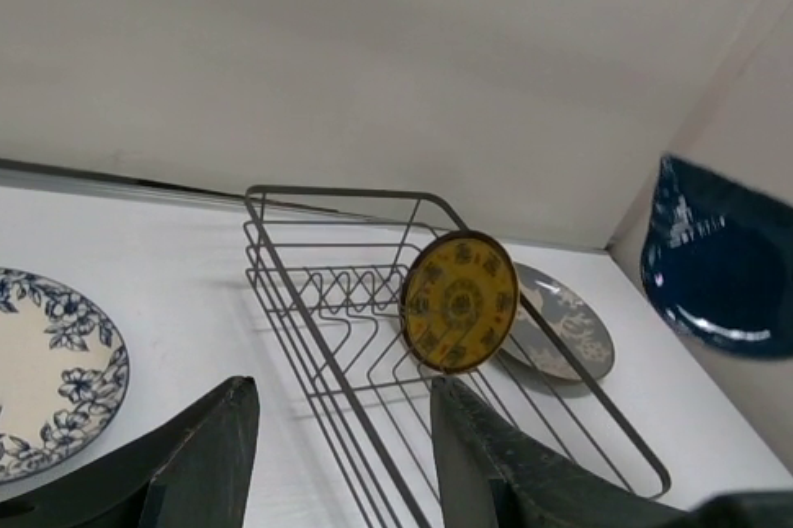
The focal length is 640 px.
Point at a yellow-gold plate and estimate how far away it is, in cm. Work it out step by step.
Location: (461, 290)
Opposite edges: (432, 368), (485, 236)
Size in the image = sqrt((485 - 432)^2 + (368 - 236)^2) = 142 px
True size ≈ 14.9 cm
Depth = focal length * true size / size in the image = 640 * 14.9 / 142 = 67.2 cm
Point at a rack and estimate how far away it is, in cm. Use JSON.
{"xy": [326, 270], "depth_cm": 76.0}
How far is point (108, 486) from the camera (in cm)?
8.3
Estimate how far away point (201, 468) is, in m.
0.099
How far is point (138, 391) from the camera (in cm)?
54.0
